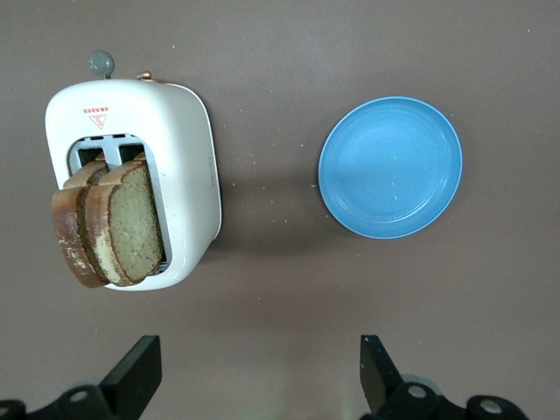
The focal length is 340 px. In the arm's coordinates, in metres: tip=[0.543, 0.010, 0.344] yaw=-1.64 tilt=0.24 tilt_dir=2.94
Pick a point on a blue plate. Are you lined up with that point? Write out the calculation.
Blue plate: at (391, 161)
Where the gripper would land: (282, 180)
Offset right in the picture ≈ 0.156 m
Offset up in the picture ≈ 0.027 m
Picture right, in the arm's axes = (cos(yaw), sin(yaw)) = (cos(-1.64), sin(-1.64)) = (-0.069, -0.998)
Picture up, in the arm's axes = (-sin(yaw), cos(yaw)) = (0.998, -0.069)
Move = offset right × picture right + offset up × picture up = 0.156 × (-0.069, -0.998) + 0.027 × (0.998, -0.069) = (0.016, -0.158) m
Target = tip + move = (0.543, 0.010) + (0.016, -0.158) = (0.559, -0.148) m
Distance to move = √(0.016² + (-0.158)²) = 0.159 m
Lined up (within 0.02 m)? 0.159 ≥ 0.02, so no
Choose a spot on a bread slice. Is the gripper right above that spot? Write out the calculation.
Bread slice: at (121, 218)
Where the gripper would land: (282, 180)
Offset right in the picture ≈ -0.133 m
Offset up in the picture ≈ 0.017 m, after correcting for the viewing angle (in raw pixels, the point is below the landing spot)
Picture right, in the arm's axes = (cos(yaw), sin(yaw)) = (cos(-1.64), sin(-1.64)) = (-0.069, -0.998)
Picture up, in the arm's axes = (-sin(yaw), cos(yaw)) = (0.998, -0.069)
Move = offset right × picture right + offset up × picture up = -0.133 × (-0.069, -0.998) + 0.017 × (0.998, -0.069) = (0.026, 0.132) m
Target = tip + move = (0.543, 0.010) + (0.026, 0.132) = (0.569, 0.142) m
Distance to move = √(0.026² + 0.132²) = 0.135 m
Lined up (within 0.02 m)? 0.135 ≥ 0.02, so no
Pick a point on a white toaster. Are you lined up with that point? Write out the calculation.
White toaster: at (115, 117)
Where the gripper would land: (282, 180)
Offset right in the picture ≈ -0.150 m
Offset up in the picture ≈ 0.099 m
Picture right, in the arm's axes = (cos(yaw), sin(yaw)) = (cos(-1.64), sin(-1.64)) = (-0.069, -0.998)
Picture up, in the arm's axes = (-sin(yaw), cos(yaw)) = (0.998, -0.069)
Move = offset right × picture right + offset up × picture up = -0.150 × (-0.069, -0.998) + 0.099 × (0.998, -0.069) = (0.109, 0.143) m
Target = tip + move = (0.543, 0.010) + (0.109, 0.143) = (0.652, 0.153) m
Distance to move = √(0.109² + 0.143²) = 0.180 m
Lined up (within 0.02 m)? 0.180 ≥ 0.02, so no
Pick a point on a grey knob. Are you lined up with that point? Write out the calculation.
Grey knob: at (101, 63)
Where the gripper would land: (282, 180)
Offset right in the picture ≈ -0.165 m
Offset up in the picture ≈ 0.148 m
Picture right, in the arm's axes = (cos(yaw), sin(yaw)) = (cos(-1.64), sin(-1.64)) = (-0.069, -0.998)
Picture up, in the arm's axes = (-sin(yaw), cos(yaw)) = (0.998, -0.069)
Move = offset right × picture right + offset up × picture up = -0.165 × (-0.069, -0.998) + 0.148 × (0.998, -0.069) = (0.159, 0.154) m
Target = tip + move = (0.543, 0.010) + (0.159, 0.154) = (0.702, 0.164) m
Distance to move = √(0.159² + 0.154²) = 0.221 m
Lined up (within 0.02 m)? 0.221 ≥ 0.02, so no
